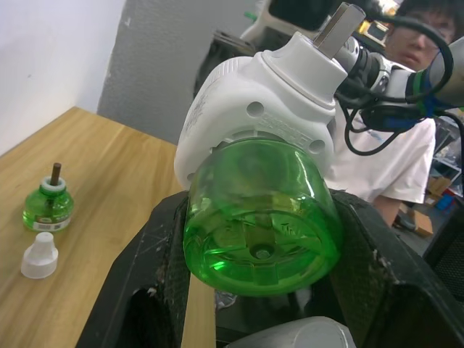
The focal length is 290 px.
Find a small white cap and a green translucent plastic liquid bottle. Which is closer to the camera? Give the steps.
Small white cap: at (38, 255), depth ≈ 24.4 cm
Green translucent plastic liquid bottle: at (261, 218), depth ≈ 7.0 cm
Depths: 7.0 < 24.4
Closer to the camera: green translucent plastic liquid bottle
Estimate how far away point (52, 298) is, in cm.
23.7
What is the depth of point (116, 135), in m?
0.524
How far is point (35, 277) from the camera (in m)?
0.244
